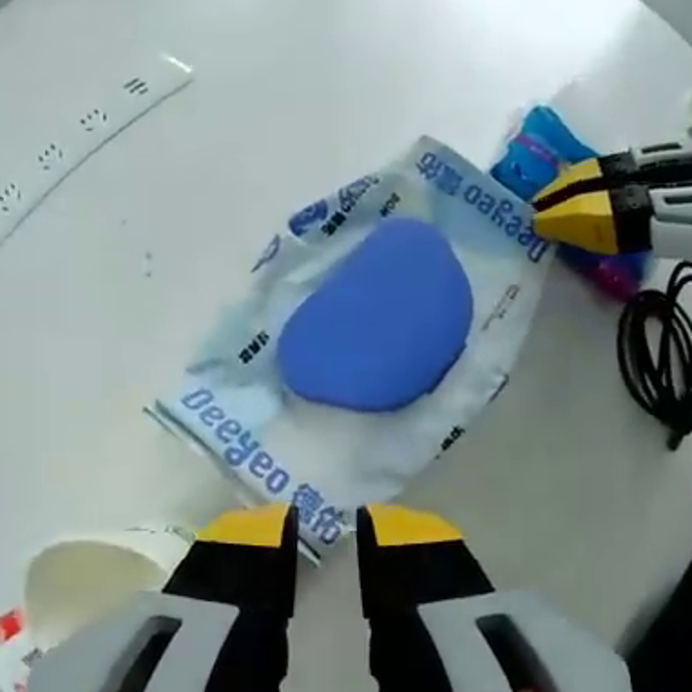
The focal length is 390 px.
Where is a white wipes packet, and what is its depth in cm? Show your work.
Pixel: (383, 336)
Endpoints: (266, 247), (467, 419)
Size in pixels = √((467 − 266)² + (419 − 247)²) = 265 px
Actual size ≈ 13.7 cm
Depth = focal length × actual size / size in pixels = 390 × 13.7 / 265 = 20.2 cm
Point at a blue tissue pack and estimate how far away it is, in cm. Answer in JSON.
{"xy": [542, 151], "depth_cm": 21.3}
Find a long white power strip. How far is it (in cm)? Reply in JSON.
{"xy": [38, 182], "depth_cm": 21.1}
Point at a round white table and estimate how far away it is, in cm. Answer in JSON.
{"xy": [328, 28], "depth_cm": 26.4}
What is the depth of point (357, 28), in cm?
26.7
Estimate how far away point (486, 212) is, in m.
0.211
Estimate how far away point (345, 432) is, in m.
0.179
